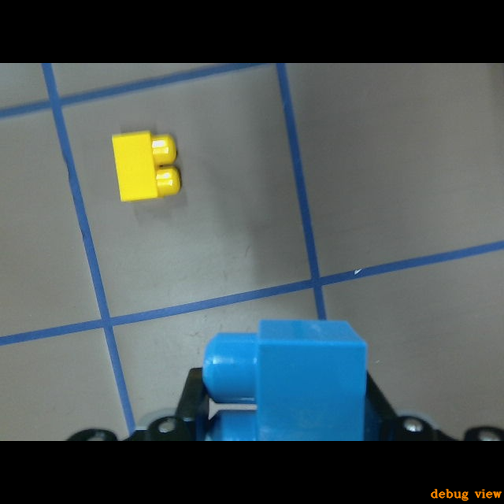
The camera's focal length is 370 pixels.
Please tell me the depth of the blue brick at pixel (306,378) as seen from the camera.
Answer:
0.124 m
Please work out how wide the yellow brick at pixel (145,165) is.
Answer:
0.060 m
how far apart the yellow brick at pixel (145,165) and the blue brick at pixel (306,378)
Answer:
0.307 m
